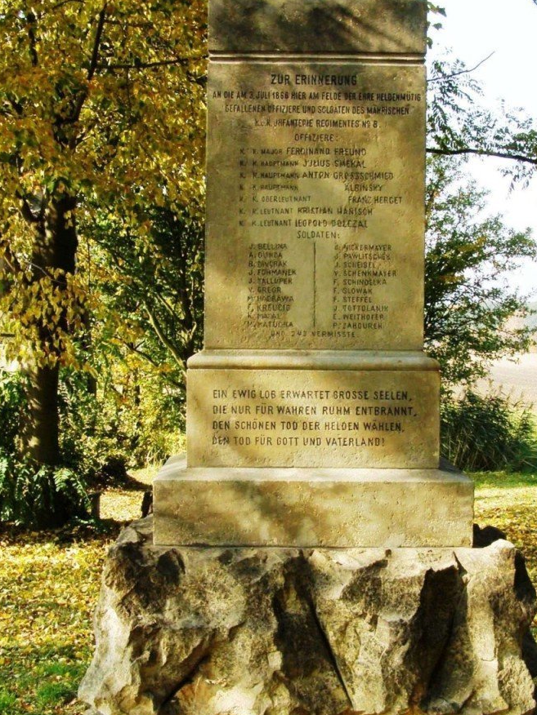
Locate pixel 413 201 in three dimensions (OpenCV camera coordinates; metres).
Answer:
(0.59, -0.64, 4.14)

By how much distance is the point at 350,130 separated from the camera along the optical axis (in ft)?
13.5

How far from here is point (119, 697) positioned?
3.76 metres

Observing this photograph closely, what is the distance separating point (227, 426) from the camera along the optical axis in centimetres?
414

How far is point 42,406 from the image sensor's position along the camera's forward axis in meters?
10.4

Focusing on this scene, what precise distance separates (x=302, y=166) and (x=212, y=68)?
21.4 inches

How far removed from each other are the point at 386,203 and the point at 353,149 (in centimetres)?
26

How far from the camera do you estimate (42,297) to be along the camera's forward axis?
363 inches

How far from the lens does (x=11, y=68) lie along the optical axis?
7.75 m

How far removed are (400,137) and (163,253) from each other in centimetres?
874

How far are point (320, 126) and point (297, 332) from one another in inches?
33.5

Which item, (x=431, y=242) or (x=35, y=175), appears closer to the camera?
(x=35, y=175)

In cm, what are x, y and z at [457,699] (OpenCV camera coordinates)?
(69, 125, 375)

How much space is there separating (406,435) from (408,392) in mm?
176

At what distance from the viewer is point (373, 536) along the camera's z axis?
401 centimetres

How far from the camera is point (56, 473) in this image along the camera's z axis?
1036cm

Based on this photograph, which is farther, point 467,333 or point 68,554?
point 467,333

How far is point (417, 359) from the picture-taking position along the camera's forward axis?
414 centimetres

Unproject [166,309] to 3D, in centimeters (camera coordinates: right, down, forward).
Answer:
(-129, -61, 1295)

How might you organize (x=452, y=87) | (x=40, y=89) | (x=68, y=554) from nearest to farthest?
(x=40, y=89) → (x=68, y=554) → (x=452, y=87)

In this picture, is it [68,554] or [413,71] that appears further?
[68,554]

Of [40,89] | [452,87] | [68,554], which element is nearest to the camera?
[40,89]

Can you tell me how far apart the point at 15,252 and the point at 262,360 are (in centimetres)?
646
